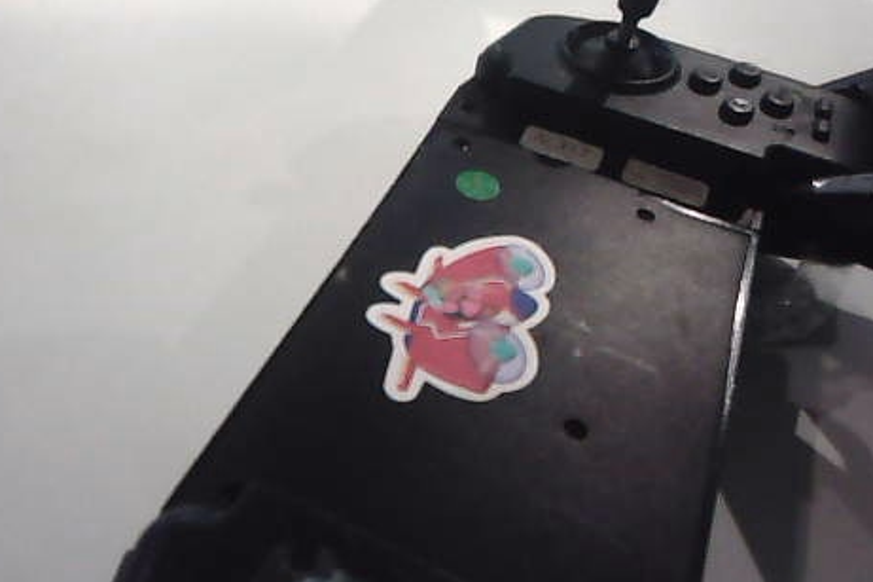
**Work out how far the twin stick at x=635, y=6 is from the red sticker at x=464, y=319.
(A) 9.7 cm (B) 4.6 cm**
A

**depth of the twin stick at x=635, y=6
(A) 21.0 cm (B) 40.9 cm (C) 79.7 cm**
A

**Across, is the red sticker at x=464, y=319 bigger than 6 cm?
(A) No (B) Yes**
A

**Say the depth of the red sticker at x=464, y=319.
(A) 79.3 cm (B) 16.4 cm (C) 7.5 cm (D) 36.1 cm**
B

